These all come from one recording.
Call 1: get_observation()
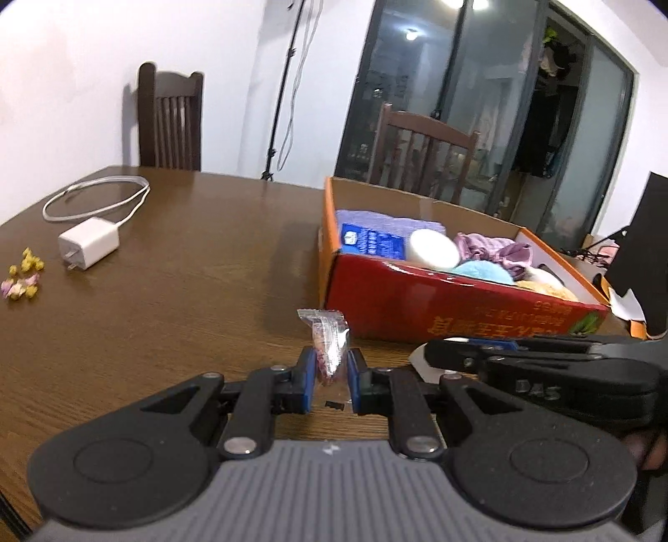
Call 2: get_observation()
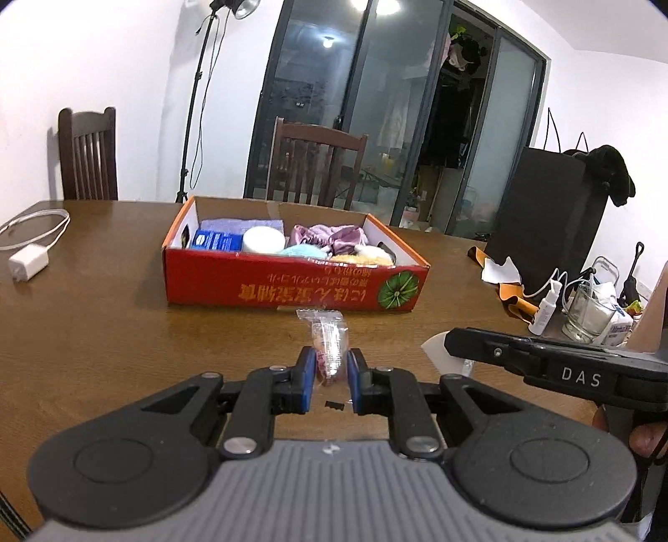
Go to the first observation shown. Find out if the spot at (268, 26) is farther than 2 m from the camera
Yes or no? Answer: No
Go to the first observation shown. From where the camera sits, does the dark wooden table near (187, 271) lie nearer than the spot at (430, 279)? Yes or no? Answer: No
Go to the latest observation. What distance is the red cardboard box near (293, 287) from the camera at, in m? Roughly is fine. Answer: 0.35 m
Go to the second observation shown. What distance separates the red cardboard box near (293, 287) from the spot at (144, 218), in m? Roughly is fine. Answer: 0.39 m
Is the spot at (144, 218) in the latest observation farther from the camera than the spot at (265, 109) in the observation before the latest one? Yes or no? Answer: No
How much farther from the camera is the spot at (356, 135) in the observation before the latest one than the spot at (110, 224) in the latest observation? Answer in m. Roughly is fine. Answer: 1.35 m
